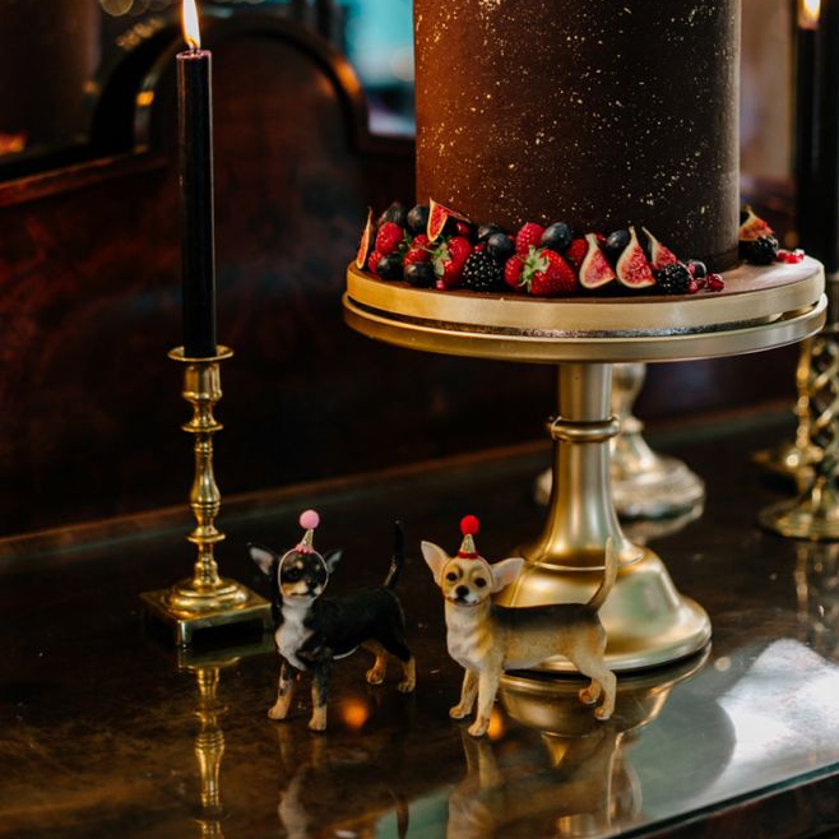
real length of the black taper candle at (x=198, y=203) (metres) = 0.20
length (the cake stand plate rim at (x=584, y=346)) (metres) = 0.29
the cake stand base at (x=584, y=539) real-world length (metres) = 0.21
the gold cake stand width estimate (metres) = 0.29
the black taper candle at (x=198, y=203) real width (metres) = 0.02
width of the tan chihuahua figurine at (x=514, y=627) (metres) = 0.14
